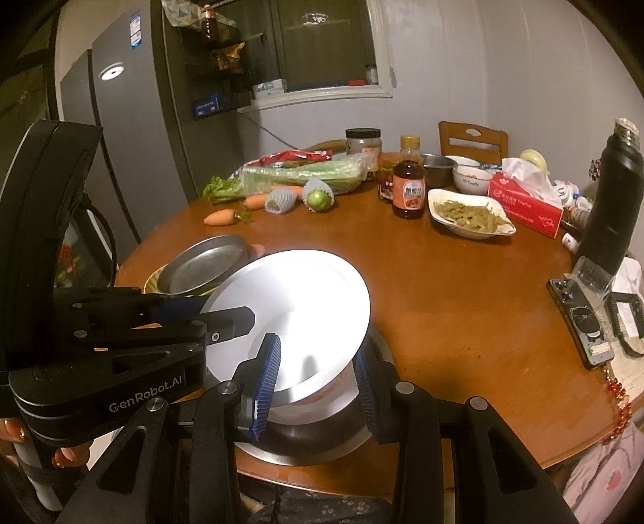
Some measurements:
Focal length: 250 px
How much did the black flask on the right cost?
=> The photo doesn't show what the flask cost, so I can't tell.
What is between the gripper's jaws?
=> A white bowl
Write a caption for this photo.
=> A gripper reaches over a round wooden dining table laid with bowls, vegetables and bottles.
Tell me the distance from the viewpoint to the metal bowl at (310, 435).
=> 14.2 cm
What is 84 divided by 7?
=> 84 divided by 7 is 12.
